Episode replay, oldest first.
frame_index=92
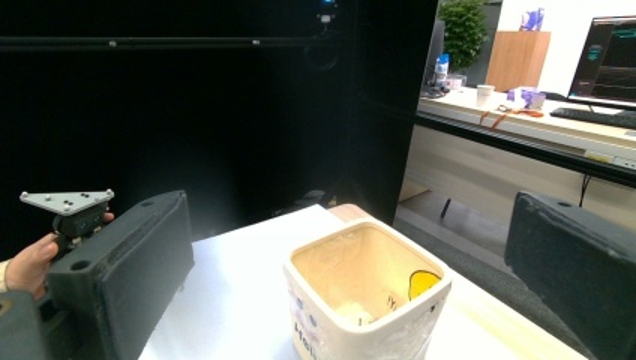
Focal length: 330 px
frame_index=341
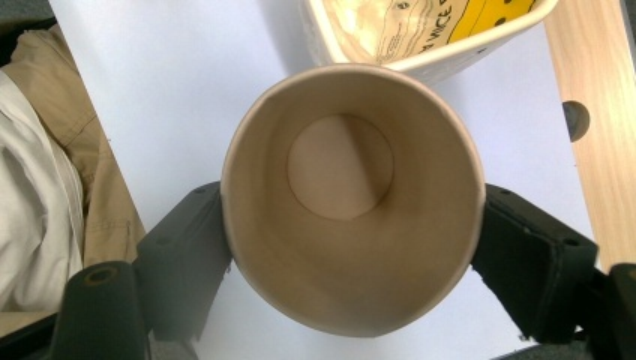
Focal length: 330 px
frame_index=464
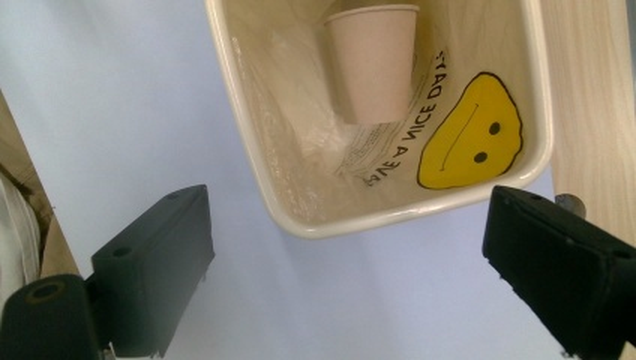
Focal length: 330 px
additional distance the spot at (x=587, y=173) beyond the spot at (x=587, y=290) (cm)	27.9
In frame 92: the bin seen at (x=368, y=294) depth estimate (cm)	49.9
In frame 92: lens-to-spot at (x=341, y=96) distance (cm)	164.5
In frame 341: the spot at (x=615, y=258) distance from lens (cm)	41.5
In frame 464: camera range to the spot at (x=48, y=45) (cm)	29.7
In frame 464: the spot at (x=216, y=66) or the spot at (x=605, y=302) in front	spot at (x=605, y=302)
